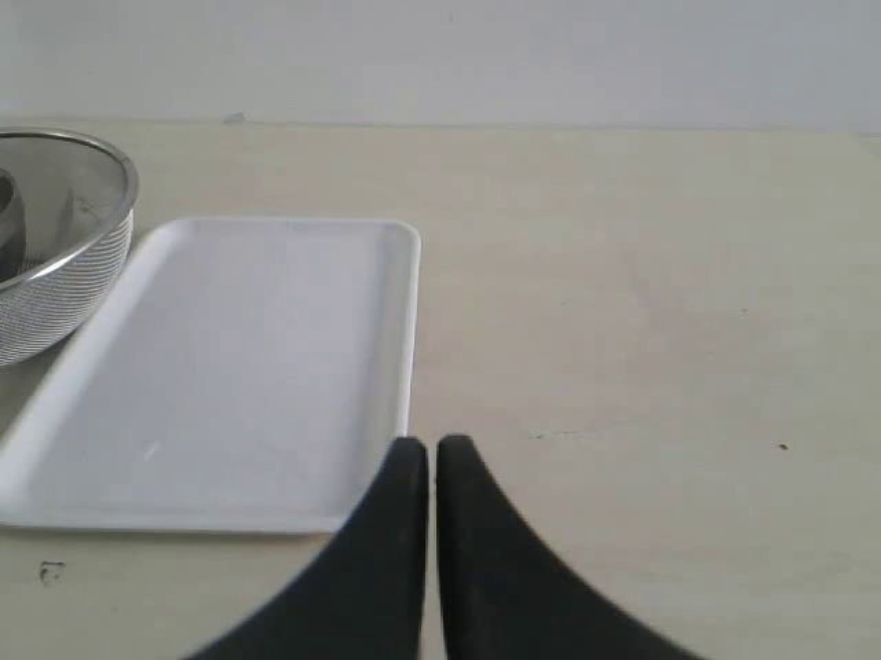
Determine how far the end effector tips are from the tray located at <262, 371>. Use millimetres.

Distance is 275 millimetres.

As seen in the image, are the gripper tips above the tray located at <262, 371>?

No.

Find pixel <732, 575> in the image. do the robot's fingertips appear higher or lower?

The robot's fingertips are higher in the image.

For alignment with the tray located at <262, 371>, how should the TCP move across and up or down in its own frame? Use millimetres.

Shift 95 millimetres to the left and 97 millimetres down.

